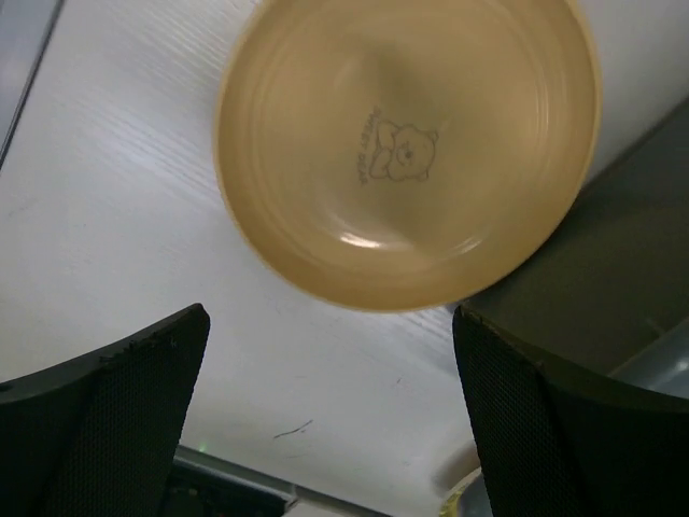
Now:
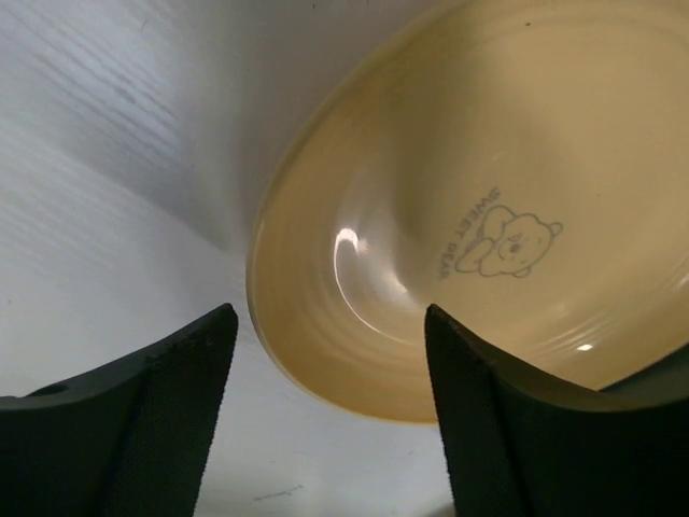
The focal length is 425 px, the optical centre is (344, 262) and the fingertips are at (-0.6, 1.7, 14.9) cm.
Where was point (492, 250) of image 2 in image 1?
[392, 157]
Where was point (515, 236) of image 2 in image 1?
[404, 144]
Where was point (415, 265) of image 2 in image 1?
[340, 176]
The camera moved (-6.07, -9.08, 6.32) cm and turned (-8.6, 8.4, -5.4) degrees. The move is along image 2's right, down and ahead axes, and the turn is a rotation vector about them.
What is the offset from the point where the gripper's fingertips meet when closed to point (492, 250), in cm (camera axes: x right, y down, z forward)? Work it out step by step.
Match in image 1: (392, 157)
Lens distortion: small
With the camera's turn undone = (392, 157) rotated by (8.6, -8.4, 5.4) degrees = (343, 90)
Parallax in y = 90 − 250 = -160 px
Pixels from centre = 90 − 262 = -172 px
Depth = (focal length × move down − pixels from centre × move ahead) ÷ parallax = (425 × (-9.08) − (-172) × 6.32) ÷ (-160) = (-3859 − (-1087.04)) ÷ (-160) = -2771.96 ÷ (-160) = 17.3 cm
Right of the camera = (x − centre x) × depth ÷ focal length = (492 − 344) × 17.3 ÷ 425 = 6.0 cm
Down from the camera = (y − centre y) × depth ÷ focal length = (250 − 262) × 17.3 ÷ 425 = -0.5 cm
From the fingertips = (right, down, depth) − fingertips = (6.0, -0.5, 17.3) − (-0.6, 1.7, 14.9) = (6.6, -2.2, 2.4) cm
Between the fingers? no
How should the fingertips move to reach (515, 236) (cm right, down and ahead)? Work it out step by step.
Match in image 1: (404, 144)
Lens distortion: small
With the camera's turn undone = (404, 144) rotated by (8.6, -8.4, 5.4) degrees = (357, 77)
Parallax in y = 77 − 236 = -159 px
Pixels from centre = 77 − 262 = -185 px
Depth = (focal length × move down − pixels from centre × move ahead) ÷ parallax = (425 × (-9.08) − (-185) × 6.32) ÷ (-159) = (-3859 − (-1169.2)) ÷ (-159) = -2689.8 ÷ (-159) = 16.9 cm
Right of the camera = (x − centre x) × depth ÷ focal length = (515 − 344) × 16.9 ÷ 425 = 6.8 cm
Down from the camera = (y − centre y) × depth ÷ focal length = (236 − 262) × 16.9 ÷ 425 = -1.0 cm
From the fingertips = (right, down, depth) − fingertips = (6.8, -1.0, 16.9) − (-0.6, 1.7, 14.9) = (7.4, -2.7, 2.0) cm
Between the fingers? no
